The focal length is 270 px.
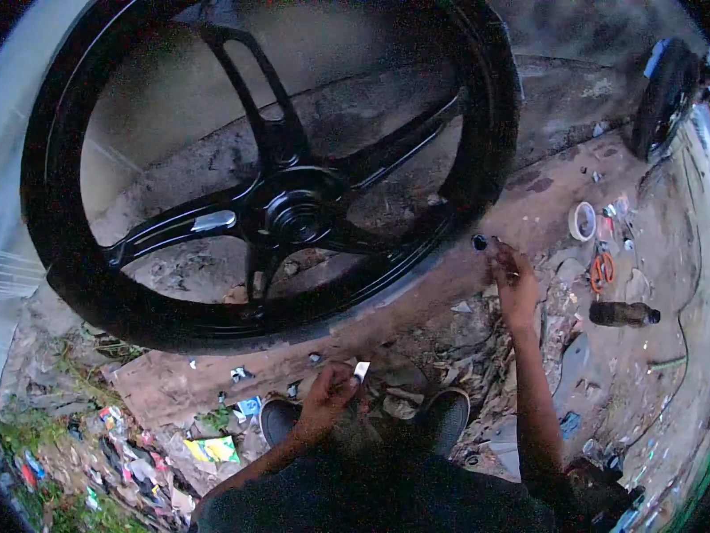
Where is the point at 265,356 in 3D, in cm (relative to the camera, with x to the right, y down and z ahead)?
(-17.0, 17.0, 47.7)

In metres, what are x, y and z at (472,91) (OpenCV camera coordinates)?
(0.153, -0.229, 0.278)

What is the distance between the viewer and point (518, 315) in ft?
1.26

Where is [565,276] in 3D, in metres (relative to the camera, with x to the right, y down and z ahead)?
(0.522, 0.024, 0.527)

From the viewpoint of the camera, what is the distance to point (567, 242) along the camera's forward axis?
0.51 metres

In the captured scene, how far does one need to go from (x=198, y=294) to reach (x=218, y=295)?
1.70 inches

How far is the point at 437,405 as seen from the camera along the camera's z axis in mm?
515

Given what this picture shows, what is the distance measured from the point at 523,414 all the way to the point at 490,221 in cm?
36.1

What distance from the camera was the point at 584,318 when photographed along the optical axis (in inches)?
20.33

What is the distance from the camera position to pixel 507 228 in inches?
18.97

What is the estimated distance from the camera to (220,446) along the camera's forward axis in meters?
0.51

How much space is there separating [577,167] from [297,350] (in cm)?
77.6

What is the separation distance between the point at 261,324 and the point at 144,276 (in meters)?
0.23

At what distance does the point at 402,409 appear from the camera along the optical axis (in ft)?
1.70

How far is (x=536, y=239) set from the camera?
0.50 metres

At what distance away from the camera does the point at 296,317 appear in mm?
405

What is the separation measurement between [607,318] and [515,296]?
18.44 inches
